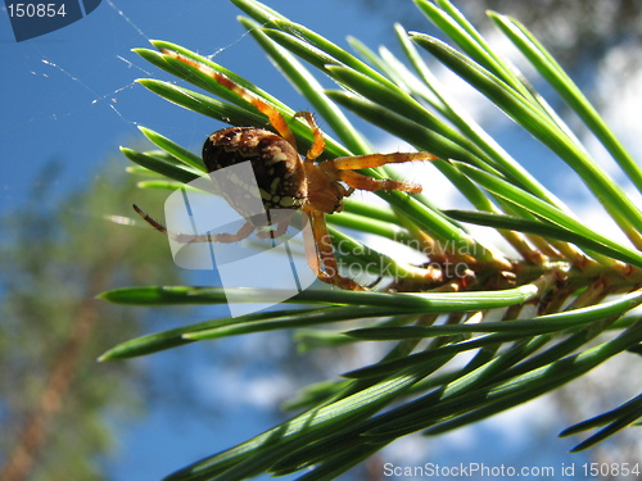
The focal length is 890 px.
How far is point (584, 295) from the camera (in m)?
0.071
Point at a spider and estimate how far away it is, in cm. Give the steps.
Location: (290, 176)
Edges: (164, 53), (365, 289)
Apparent size = √((365 − 164)² + (289 − 53)²) = 310 px
Real size ≈ 2.5 cm
Depth = focal length × real size / apparent size = 890 × 2.5 / 310 = 7.2 cm
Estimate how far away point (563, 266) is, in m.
0.072
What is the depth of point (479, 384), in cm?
6.5
